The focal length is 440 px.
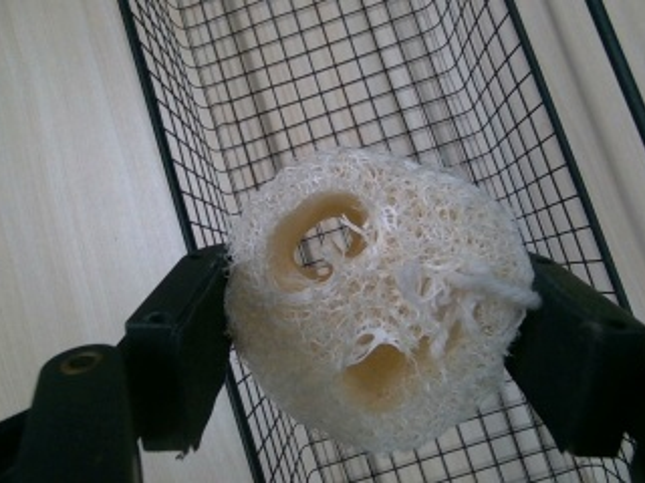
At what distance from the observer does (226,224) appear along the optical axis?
0.248 meters

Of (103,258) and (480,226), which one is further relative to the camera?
(103,258)

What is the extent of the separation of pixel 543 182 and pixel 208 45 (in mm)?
205

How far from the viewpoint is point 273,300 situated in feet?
0.274

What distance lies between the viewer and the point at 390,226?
0.080 meters

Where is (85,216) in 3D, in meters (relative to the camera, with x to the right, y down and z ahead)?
(-0.139, -0.015, 0.256)

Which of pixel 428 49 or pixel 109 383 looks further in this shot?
pixel 428 49

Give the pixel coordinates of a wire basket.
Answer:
(347, 91)

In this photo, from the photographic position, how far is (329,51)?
0.826 ft

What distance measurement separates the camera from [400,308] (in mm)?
79

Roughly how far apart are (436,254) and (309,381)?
3.4 centimetres

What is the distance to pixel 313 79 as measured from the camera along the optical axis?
251mm

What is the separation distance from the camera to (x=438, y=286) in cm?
7.9

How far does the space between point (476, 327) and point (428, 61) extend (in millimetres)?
206

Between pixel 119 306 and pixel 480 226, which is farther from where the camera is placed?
pixel 119 306

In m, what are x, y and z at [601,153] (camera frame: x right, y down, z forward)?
(0.150, -0.047, 0.234)

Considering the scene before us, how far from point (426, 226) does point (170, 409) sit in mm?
54

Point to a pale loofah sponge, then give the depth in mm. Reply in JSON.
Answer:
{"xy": [377, 310], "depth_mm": 80}

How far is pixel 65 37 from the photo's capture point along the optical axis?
266mm
